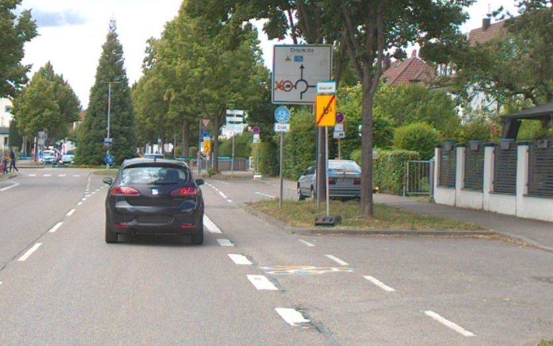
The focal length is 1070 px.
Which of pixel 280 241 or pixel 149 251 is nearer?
pixel 149 251

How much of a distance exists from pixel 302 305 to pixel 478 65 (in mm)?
19678

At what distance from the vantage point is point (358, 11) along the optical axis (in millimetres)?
24031

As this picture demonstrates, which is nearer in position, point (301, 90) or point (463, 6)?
point (301, 90)

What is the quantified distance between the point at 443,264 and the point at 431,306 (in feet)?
14.4

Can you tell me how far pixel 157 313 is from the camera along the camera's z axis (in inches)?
404

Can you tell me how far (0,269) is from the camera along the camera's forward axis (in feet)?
45.6

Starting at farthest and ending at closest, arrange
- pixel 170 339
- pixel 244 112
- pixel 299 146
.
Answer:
pixel 244 112 → pixel 299 146 → pixel 170 339

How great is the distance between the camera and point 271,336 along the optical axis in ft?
30.0

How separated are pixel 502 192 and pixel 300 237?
9618 mm

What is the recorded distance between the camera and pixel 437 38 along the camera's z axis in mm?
25787

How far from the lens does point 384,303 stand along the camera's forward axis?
37.7 ft

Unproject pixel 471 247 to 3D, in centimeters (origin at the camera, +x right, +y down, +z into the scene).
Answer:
(329, 120, 1860)

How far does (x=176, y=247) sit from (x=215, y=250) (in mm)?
725

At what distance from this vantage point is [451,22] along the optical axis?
2534 centimetres

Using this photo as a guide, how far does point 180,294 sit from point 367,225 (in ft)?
36.0

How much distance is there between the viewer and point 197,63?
66062 mm

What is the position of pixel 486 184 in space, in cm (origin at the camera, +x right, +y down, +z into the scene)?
(560, 27, 2934)

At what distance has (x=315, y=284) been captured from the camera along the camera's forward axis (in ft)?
43.2

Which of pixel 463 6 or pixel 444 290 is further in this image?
pixel 463 6

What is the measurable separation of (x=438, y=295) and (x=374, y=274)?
6.23 ft

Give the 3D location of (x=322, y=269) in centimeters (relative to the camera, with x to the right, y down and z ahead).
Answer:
(62, 126, 1475)

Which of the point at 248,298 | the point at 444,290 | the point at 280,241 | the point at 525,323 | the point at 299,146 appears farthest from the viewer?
the point at 299,146
